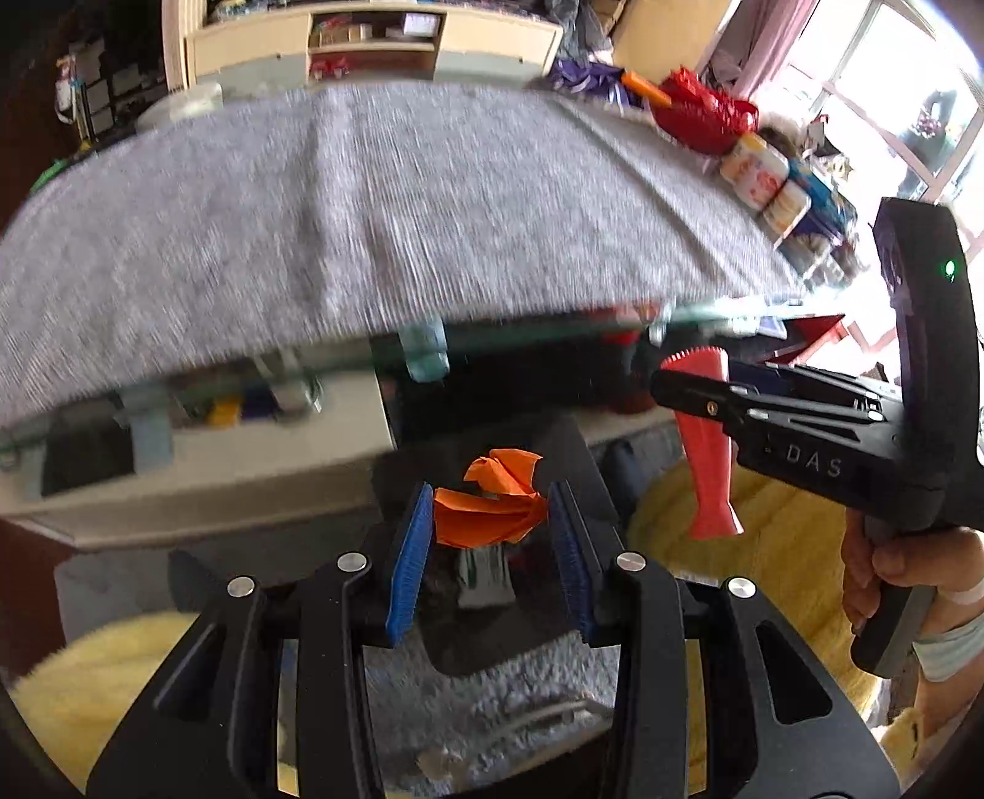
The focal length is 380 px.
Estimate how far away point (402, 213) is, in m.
0.210
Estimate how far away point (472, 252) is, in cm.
20.6
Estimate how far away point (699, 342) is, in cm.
52.2
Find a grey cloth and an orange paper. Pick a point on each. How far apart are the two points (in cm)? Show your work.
Grey cloth: pixel (346, 209), depth: about 20.1 cm
Orange paper: pixel (466, 522), depth: about 12.6 cm
Difference in the image plane: about 17.9 cm
Depth difference = 20.1 - 12.6 = 7.5 cm
Distance = sqrt(difference in the image plane^2 + depth difference^2) = sqrt(17.9^2 + 7.5^2) = 19.4 cm
